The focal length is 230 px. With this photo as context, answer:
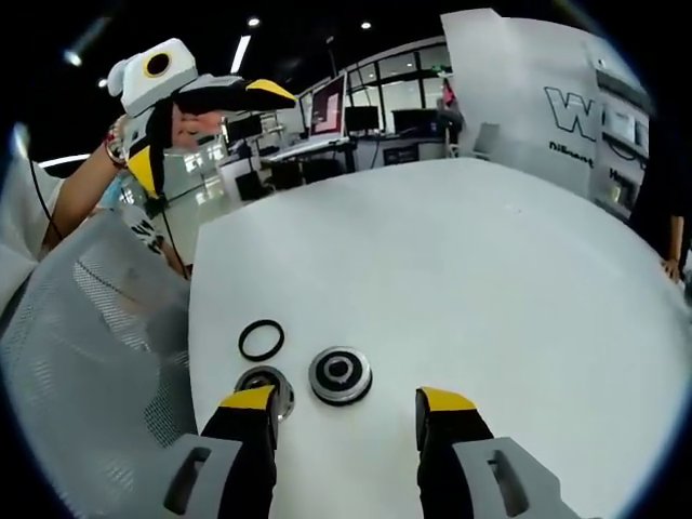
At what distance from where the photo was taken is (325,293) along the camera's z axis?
234 millimetres

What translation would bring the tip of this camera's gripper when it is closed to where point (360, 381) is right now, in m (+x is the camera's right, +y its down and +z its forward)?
(0.004, 0.004, 0.010)

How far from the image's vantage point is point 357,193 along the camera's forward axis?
496mm

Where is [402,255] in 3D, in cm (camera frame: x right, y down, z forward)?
(6.7, -2.7, 27.1)

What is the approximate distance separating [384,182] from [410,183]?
0.07m

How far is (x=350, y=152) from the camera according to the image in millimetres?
779

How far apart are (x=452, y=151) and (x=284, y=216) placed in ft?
7.50

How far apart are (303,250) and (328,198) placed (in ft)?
0.75

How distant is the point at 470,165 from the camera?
2.403 ft

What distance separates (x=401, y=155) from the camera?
6.288ft

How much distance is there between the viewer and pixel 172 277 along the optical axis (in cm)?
27.1

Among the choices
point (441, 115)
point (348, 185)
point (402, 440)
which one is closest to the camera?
point (402, 440)

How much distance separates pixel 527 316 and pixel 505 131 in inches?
85.15

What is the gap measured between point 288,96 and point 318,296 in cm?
19.1

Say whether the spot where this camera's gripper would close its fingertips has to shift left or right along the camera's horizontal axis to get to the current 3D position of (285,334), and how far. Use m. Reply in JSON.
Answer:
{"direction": "left", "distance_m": 0.059}

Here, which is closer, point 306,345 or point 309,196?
point 306,345

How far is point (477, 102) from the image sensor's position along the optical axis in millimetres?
1433

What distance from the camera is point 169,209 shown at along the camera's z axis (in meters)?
3.68

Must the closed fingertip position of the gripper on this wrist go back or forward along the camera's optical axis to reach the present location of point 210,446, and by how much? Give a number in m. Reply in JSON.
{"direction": "back", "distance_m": 0.078}

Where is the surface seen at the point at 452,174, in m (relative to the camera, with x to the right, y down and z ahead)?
(0.323, -0.321, 0.601)

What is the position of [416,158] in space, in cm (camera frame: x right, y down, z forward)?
(68.6, -119.5, 197.7)

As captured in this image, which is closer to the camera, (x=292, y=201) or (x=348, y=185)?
(x=292, y=201)

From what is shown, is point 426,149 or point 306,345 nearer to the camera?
point 306,345

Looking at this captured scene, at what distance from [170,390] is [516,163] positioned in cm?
227.7

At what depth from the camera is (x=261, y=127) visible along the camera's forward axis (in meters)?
2.71

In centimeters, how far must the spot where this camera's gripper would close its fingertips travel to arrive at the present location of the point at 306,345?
7.0

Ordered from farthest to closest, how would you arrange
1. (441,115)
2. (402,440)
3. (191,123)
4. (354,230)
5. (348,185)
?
(441,115)
(348,185)
(354,230)
(191,123)
(402,440)
